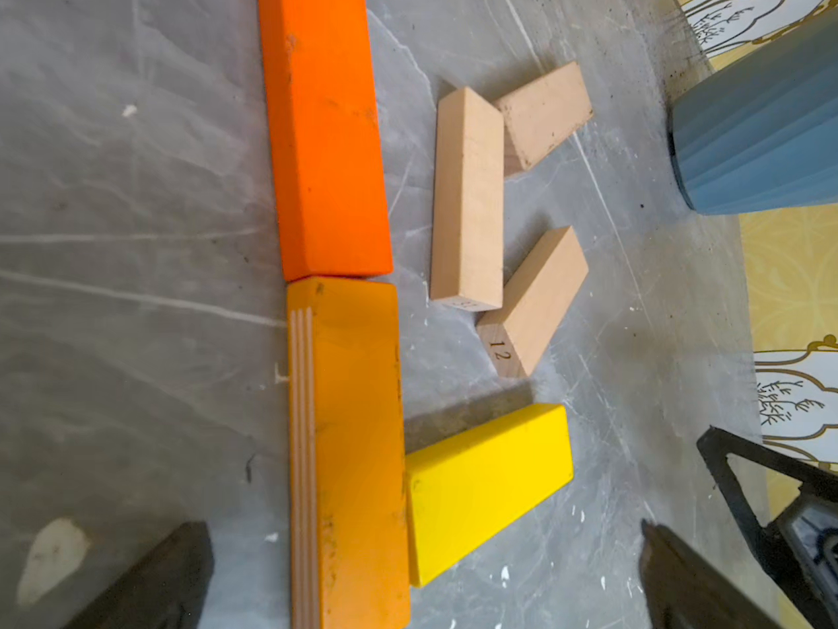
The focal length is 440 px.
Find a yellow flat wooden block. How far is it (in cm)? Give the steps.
Pixel: (485, 491)
Edge pixels: (447, 439), (509, 524)
Size in the image = sqrt((509 - 447)**2 + (524 - 439)**2) = 105 px
True size ~ 3.6 cm
Distance = focal length * true size / size in the image = 440 * 3.6 / 105 = 15.1 cm
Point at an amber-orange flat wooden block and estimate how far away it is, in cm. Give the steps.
Pixel: (348, 464)
Edge pixels: (290, 476), (404, 475)
Size in the image = sqrt((404 - 290)**2 + (476 - 475)**2) = 114 px
True size ~ 3.1 cm
Distance = focal length * true size / size in the image = 440 * 3.1 / 114 = 12.0 cm
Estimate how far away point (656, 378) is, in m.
0.30
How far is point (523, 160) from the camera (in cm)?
18.7
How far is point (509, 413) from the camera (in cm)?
18.3
